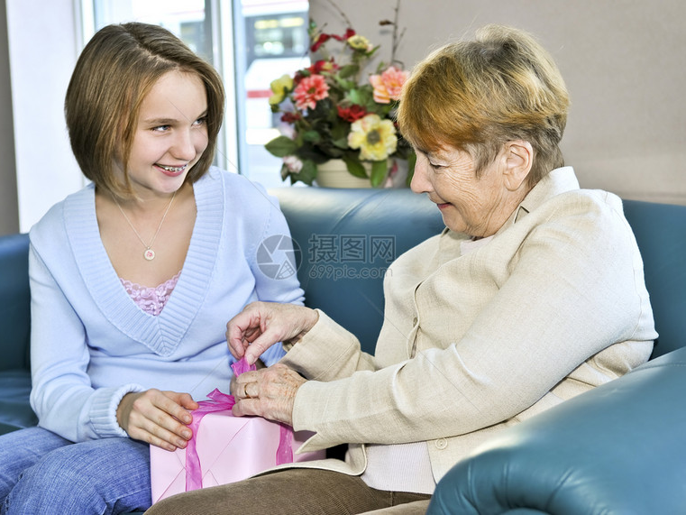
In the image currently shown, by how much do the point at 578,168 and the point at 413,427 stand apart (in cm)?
99

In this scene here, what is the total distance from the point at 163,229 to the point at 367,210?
0.47 metres

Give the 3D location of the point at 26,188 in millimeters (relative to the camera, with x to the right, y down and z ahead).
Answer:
(-1355, -293, 3160)

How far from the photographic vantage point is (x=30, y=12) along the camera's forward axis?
313 centimetres

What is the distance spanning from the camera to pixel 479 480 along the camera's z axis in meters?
0.74

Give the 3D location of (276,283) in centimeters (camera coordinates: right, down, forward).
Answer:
(-14, 5, 156)

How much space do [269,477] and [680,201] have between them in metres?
1.07

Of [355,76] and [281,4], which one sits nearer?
[355,76]

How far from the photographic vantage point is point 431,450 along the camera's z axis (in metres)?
1.05

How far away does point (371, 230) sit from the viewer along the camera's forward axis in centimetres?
166

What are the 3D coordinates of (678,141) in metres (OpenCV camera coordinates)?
(0.71, -0.25, 1.60)

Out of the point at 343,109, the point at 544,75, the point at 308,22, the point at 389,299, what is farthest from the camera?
the point at 308,22

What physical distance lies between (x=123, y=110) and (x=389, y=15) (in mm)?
1003

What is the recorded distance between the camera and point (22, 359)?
197 centimetres

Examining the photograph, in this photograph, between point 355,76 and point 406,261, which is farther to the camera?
point 355,76

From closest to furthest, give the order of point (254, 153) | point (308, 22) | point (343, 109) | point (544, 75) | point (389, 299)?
point (544, 75), point (389, 299), point (343, 109), point (308, 22), point (254, 153)

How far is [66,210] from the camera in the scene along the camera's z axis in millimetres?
1509

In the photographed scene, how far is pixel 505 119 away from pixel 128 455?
0.81 m

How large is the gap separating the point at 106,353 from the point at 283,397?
51 cm

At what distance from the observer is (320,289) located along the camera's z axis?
1.71 metres

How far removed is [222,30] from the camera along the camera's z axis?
2.87m

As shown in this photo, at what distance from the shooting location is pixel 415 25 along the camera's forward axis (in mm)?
2079

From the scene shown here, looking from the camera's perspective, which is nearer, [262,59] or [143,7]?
[262,59]
